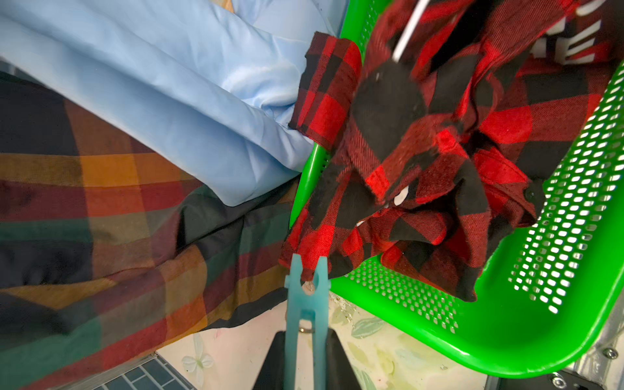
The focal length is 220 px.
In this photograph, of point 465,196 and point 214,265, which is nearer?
point 465,196

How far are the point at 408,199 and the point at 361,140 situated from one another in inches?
3.77

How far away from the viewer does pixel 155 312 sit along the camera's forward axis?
19.5cm

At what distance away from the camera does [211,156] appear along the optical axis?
186 mm

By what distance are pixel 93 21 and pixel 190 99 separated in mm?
45

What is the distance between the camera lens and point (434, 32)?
12.6 centimetres

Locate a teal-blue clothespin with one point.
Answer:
[305,297]

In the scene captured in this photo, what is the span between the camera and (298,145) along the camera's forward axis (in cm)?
23.1

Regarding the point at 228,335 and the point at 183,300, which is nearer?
the point at 183,300

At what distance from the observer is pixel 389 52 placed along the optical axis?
4.23 inches

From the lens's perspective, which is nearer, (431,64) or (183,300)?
(431,64)

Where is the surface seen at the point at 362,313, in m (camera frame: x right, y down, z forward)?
(0.086, 0.148, 0.327)

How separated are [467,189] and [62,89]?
24.9 centimetres

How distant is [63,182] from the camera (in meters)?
0.215

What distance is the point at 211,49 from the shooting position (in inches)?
9.89

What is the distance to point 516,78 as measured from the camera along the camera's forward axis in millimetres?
203

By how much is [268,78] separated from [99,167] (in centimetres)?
21.7

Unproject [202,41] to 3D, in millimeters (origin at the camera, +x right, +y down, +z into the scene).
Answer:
(-115, -174, 244)
